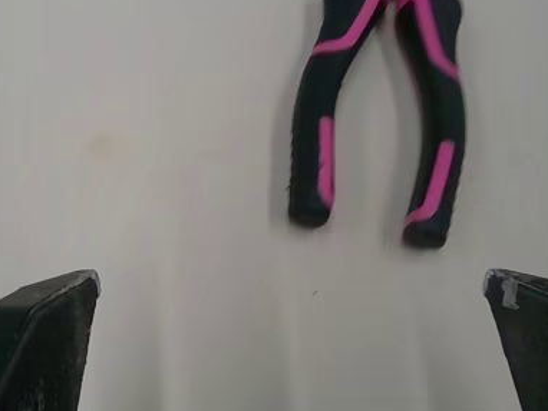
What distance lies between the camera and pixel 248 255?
0.17 meters

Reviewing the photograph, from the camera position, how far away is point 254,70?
0.20 m

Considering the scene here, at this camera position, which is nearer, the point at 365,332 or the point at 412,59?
the point at 365,332

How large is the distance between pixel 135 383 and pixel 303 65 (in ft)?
0.39

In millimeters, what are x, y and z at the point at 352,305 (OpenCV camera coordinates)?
(23, 30, 169)

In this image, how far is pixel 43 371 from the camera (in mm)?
71

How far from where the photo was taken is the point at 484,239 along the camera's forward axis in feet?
0.60

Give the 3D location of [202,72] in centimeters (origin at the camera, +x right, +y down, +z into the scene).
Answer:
(-2.5, -4.6, 19.4)

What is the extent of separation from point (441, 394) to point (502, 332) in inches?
2.89

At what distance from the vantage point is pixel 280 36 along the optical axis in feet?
0.67

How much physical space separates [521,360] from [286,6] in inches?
6.31

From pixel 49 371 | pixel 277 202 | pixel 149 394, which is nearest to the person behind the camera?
pixel 49 371

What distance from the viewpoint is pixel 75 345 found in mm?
87

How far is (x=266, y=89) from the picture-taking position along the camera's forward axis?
7.63 inches

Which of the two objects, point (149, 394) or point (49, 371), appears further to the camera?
point (149, 394)

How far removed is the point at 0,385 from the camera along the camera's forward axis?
0.196ft

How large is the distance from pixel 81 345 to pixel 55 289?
0.01 meters

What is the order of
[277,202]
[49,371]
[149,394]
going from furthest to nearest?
1. [277,202]
2. [149,394]
3. [49,371]

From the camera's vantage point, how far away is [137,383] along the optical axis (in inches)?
5.93

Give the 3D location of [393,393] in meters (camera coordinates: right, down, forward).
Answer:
(0.034, 0.054, 0.160)

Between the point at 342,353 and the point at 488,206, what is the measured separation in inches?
2.80

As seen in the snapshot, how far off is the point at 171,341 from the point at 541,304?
103 millimetres

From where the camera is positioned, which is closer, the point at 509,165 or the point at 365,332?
the point at 365,332
